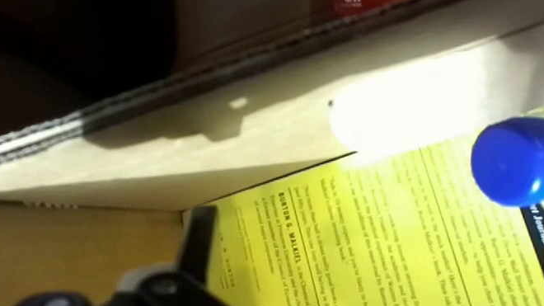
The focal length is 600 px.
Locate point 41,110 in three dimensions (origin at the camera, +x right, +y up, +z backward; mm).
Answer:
(-110, 20, -289)

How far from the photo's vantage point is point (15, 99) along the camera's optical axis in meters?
0.270

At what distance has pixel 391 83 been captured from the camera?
171 millimetres

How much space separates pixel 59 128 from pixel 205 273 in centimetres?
4.7

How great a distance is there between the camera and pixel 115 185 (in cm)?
20.6

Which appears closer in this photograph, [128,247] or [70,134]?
[70,134]

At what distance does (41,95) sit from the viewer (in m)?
0.294

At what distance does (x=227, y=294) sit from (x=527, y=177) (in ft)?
0.611

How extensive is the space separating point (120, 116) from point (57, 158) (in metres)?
0.026

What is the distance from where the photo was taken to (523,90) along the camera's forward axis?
18.5 cm

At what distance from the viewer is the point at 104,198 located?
0.741ft

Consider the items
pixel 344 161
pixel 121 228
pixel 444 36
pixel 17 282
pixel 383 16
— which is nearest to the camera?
pixel 383 16

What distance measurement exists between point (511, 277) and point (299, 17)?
22.4cm

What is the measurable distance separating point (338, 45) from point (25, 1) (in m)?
0.216

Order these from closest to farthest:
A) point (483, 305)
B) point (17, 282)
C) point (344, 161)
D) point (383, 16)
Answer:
point (383, 16)
point (17, 282)
point (483, 305)
point (344, 161)

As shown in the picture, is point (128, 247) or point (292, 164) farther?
point (292, 164)

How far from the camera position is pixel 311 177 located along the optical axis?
325 mm

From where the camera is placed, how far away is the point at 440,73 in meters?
0.174

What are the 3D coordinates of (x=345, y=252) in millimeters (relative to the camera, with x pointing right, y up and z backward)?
(38, -52, -311)

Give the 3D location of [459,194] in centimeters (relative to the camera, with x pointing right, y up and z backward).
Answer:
(9.3, -2.0, -29.8)

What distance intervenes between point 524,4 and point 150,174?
0.126 meters

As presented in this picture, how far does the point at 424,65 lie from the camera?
0.167m

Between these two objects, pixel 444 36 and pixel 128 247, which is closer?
pixel 444 36
